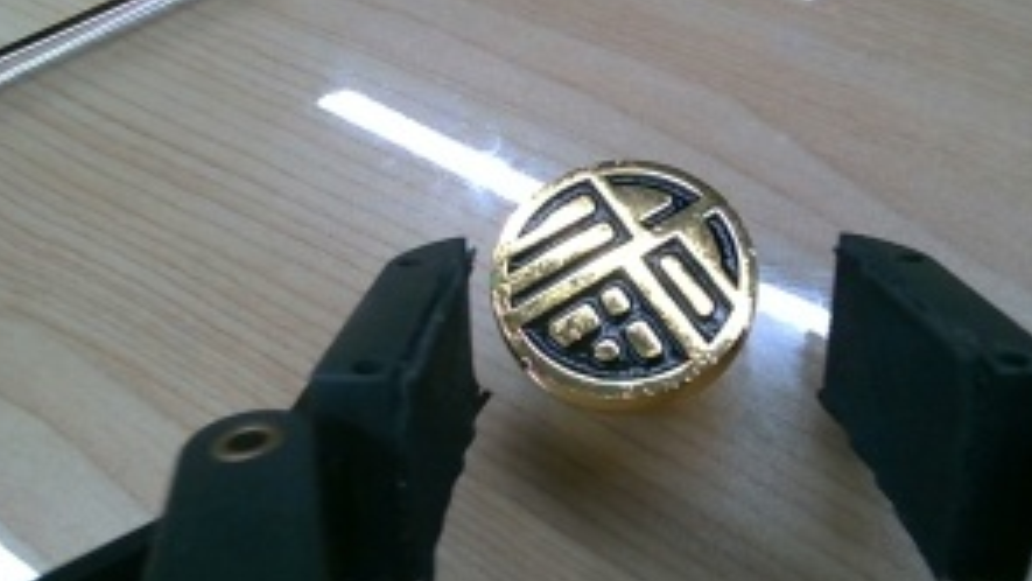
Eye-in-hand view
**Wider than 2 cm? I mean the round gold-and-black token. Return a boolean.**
True

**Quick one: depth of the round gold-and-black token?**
It's 9.1 cm away.

